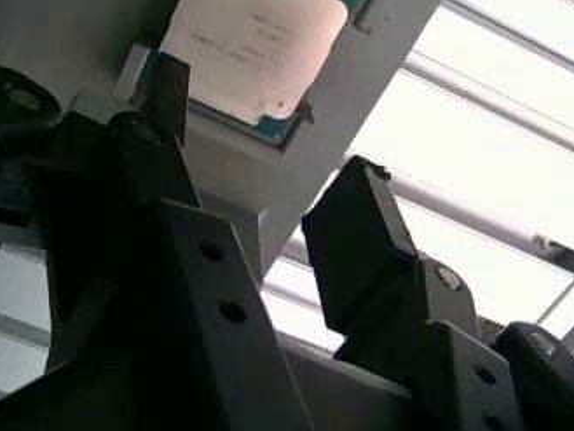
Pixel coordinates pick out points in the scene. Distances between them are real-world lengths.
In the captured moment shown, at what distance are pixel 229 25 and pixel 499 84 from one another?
0.302 ft

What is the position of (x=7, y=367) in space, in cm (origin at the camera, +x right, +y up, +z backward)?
(-11.2, -6.1, -27.0)

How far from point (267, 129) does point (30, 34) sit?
76 millimetres

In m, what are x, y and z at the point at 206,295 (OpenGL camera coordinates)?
(-0.009, -0.009, -0.078)

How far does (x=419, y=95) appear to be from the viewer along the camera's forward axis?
22.2 centimetres

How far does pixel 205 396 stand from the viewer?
0.066 metres

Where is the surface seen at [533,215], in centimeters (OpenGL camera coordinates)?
(8.5, 0.0, -25.0)

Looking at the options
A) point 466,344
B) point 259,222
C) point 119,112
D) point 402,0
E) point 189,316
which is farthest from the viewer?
point 259,222

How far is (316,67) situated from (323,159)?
0.131 feet

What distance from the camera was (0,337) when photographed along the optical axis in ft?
0.860

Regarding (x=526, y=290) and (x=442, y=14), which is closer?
(x=442, y=14)

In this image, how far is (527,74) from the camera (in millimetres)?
222

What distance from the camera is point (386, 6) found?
19.8 centimetres

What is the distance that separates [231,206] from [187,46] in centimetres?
6.1

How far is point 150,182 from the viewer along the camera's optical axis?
9.8 cm

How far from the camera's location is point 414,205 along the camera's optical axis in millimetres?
244

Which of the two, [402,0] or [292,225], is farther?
[292,225]

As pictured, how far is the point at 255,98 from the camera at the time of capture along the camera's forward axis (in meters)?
0.196

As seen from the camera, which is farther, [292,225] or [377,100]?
[292,225]

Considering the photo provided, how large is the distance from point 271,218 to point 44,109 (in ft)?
0.444

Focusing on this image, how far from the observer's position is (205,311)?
0.249 ft

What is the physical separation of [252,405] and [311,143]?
0.159 m

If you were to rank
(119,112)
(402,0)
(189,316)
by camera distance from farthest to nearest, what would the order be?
(402,0), (119,112), (189,316)
